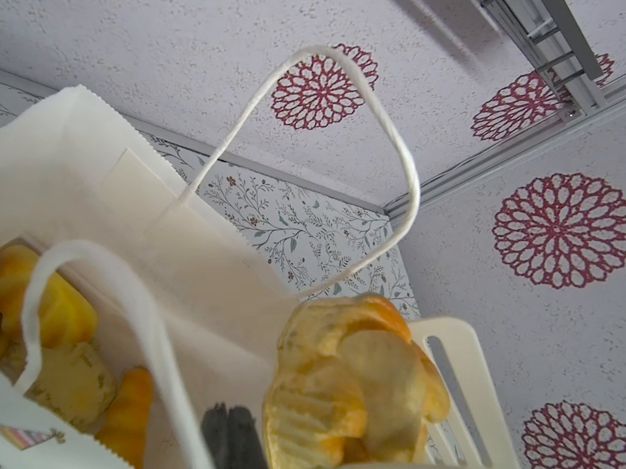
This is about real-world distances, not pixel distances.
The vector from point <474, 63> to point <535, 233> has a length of 14.8in.
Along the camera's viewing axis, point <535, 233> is 33.2in out.
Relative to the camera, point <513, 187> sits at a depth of 34.5in.
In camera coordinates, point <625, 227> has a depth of 30.3in.
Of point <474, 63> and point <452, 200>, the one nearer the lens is point <474, 63>.
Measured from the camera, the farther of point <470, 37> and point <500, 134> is point <500, 134>.
